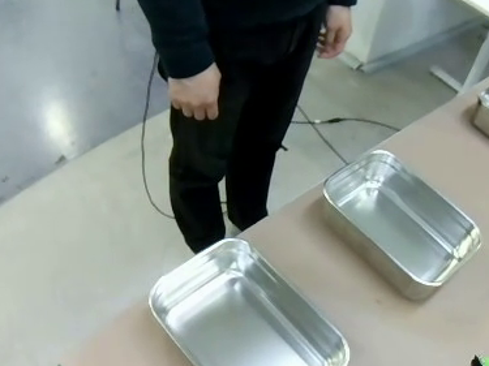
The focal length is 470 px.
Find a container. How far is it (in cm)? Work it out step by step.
Pixel: (415, 237)
Endpoints: (342, 170), (453, 272)
Size in pixels = √((453 − 342)² + (272 − 170)²) = 151 px
Actual size ≈ 18.8 cm
Distance from the camera = focal length × actual size ÷ size in pixels = 470 × 18.8 ÷ 151 = 58.5 cm
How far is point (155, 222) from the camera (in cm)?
161.0
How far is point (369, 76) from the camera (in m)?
2.224
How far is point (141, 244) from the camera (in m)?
1.556
